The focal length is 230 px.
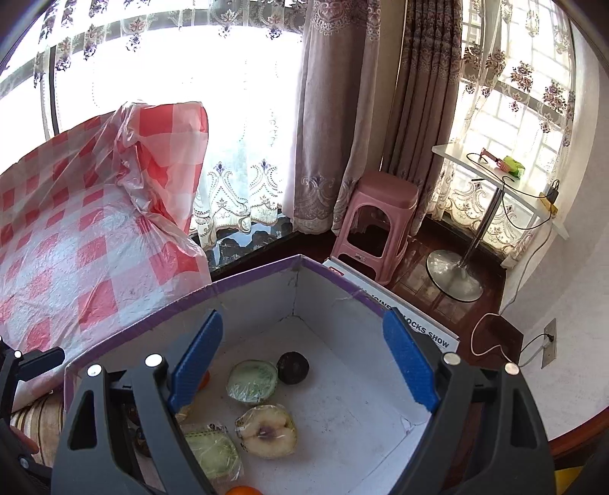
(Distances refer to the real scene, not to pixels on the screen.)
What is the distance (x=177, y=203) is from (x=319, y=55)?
0.726 metres

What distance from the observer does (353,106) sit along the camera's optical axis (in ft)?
2.547

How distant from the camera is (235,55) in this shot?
1.942 feet

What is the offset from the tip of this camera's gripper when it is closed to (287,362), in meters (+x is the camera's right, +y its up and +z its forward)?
(-0.019, -0.091, 0.118)

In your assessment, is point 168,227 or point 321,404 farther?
point 168,227

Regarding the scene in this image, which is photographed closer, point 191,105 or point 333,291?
point 333,291

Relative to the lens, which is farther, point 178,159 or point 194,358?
point 178,159

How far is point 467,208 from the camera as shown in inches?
51.05

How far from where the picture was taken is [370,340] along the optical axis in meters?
0.234

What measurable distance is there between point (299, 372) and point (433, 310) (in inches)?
41.69

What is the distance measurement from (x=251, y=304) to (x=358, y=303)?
0.119 metres

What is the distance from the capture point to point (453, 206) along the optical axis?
1.379 meters

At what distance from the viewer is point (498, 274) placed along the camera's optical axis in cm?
121.8

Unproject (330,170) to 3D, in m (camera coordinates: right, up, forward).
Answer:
(0.116, 0.343, 0.964)

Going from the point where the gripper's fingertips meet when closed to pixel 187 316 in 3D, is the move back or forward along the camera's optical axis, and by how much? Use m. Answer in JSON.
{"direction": "forward", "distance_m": 0.079}

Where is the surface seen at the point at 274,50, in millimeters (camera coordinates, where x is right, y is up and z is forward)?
(-113, 778, 657)

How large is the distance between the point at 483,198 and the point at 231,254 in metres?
1.567

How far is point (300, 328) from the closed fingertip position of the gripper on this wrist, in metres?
0.195

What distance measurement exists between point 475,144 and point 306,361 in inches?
64.79

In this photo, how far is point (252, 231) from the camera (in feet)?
4.045

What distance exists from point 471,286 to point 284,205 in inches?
47.33

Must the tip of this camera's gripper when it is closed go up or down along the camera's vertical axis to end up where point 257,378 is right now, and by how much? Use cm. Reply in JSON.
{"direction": "down", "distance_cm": 10.0}

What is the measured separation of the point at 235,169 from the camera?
96.7 cm

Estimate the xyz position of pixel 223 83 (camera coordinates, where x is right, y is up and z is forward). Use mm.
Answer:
(-285, 591, 642)

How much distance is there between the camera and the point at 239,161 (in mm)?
942

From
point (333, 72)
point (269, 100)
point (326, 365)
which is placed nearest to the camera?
point (326, 365)

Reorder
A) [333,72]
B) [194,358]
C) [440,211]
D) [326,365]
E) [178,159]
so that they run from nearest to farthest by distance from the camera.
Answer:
1. [194,358]
2. [326,365]
3. [178,159]
4. [333,72]
5. [440,211]
